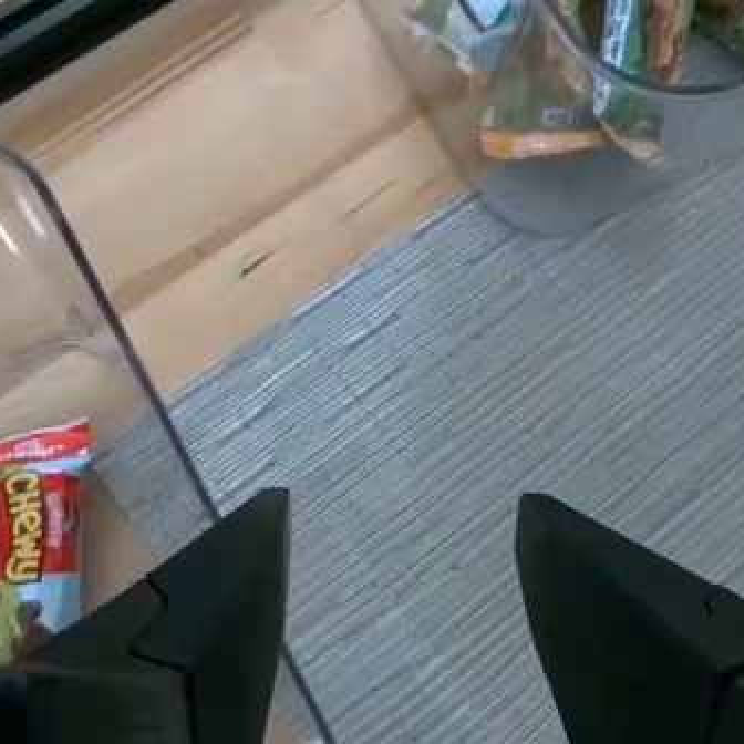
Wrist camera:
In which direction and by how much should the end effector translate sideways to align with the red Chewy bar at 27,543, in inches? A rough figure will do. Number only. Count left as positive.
4
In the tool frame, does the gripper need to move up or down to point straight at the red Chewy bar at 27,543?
down
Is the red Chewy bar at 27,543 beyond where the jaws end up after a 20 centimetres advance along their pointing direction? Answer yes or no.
no
